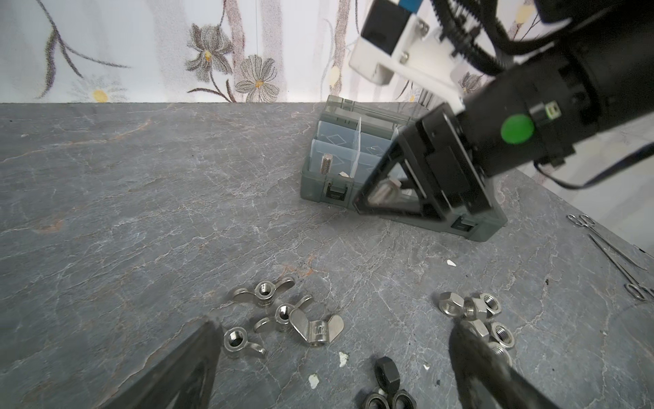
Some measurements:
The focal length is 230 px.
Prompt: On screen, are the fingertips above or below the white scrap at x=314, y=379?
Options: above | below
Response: above

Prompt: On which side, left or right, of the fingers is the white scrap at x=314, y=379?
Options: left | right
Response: left

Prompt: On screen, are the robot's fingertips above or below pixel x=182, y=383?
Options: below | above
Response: above

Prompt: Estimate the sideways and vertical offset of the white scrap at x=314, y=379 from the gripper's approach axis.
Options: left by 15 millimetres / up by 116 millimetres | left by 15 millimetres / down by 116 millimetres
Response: left by 15 millimetres / down by 116 millimetres

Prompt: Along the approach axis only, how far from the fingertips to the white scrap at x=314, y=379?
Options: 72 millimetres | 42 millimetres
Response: 42 millimetres

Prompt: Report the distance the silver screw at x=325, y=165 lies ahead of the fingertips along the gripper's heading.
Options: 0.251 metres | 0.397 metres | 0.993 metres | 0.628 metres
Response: 0.251 metres

